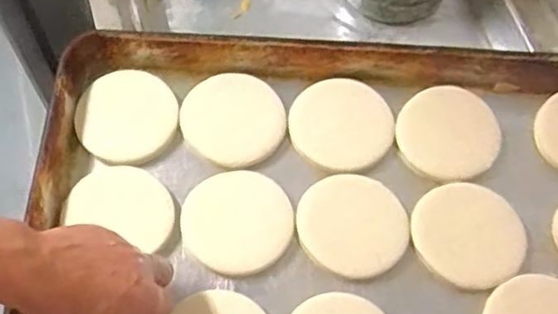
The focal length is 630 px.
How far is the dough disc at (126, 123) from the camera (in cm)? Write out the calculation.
Edge pixels: (74, 119), (178, 118)
True span ≈ 10.5 cm
Span in pixels = √((178 - 74)² + (119 - 118)²) = 104 px
Depth = focal length · true span / span in pixels = 630 · 10.5 / 104 = 63.6 cm
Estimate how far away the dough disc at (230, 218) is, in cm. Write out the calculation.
Edge pixels: (180, 224), (294, 224)
True span ≈ 10.7 cm
Span in pixels = 294 - 180 = 114 px
Depth = focal length · true span / span in pixels = 630 · 10.7 / 114 = 59.1 cm
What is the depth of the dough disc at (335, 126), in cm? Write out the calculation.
Edge pixels: (287, 126), (394, 126)
True span ≈ 10.8 cm
Span in pixels = 394 - 287 = 107 px
Depth = focal length · true span / span in pixels = 630 · 10.8 / 107 = 63.6 cm
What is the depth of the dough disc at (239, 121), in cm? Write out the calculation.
Edge pixels: (179, 121), (287, 121)
True span ≈ 10.9 cm
Span in pixels = 287 - 179 = 108 px
Depth = focal length · true span / span in pixels = 630 · 10.9 / 108 = 63.6 cm
